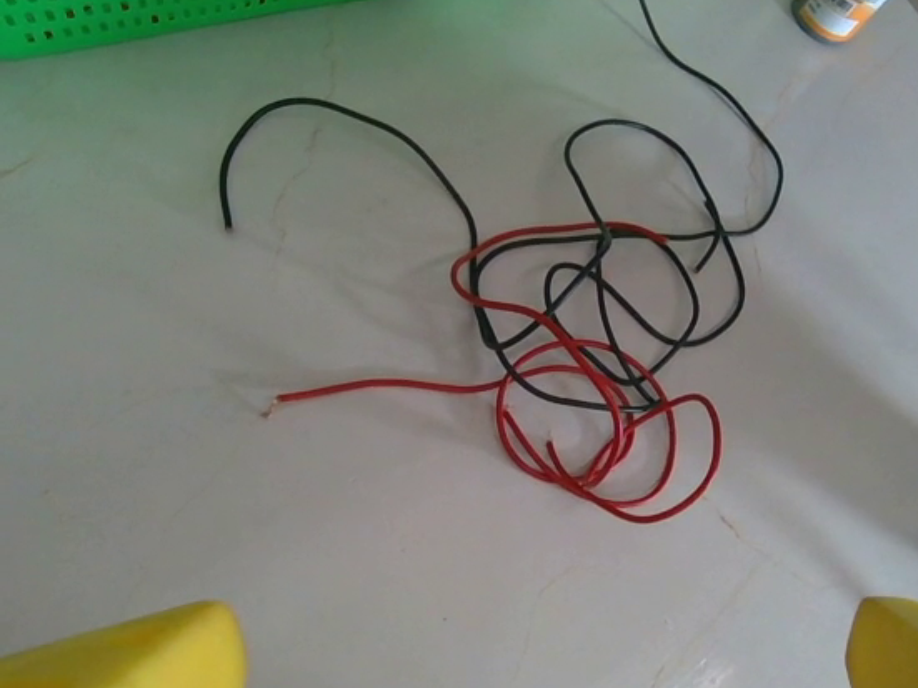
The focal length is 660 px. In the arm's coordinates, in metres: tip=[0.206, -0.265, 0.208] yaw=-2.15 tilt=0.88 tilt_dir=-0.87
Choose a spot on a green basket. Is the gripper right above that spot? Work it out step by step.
Green basket: pixel (42, 24)
Going straight down, the gripper lands at: (392, 648)
Offset right in the image: about -0.168 m
Offset up in the image: about 0.246 m
Image right, in the arm's axes = (cos(yaw), sin(yaw)) = (cos(-2.15), sin(-2.15)) = (-0.547, -0.837)
Image up, in the arm's axes = (-sin(yaw), cos(yaw)) = (0.837, -0.547)
Move = offset right * image right + offset up * image up = -0.168 * (-0.547, -0.837) + 0.246 * (0.837, -0.547) = (0.298, 0.006) m
New position = tip + move = (0.206, -0.265) + (0.298, 0.006) = (0.504, -0.259) m
Length of the move = sqrt(0.298^2 + 0.006^2) = 0.298 m
Lined up (within 0.02 m)? 0.298 >= 0.02, so no
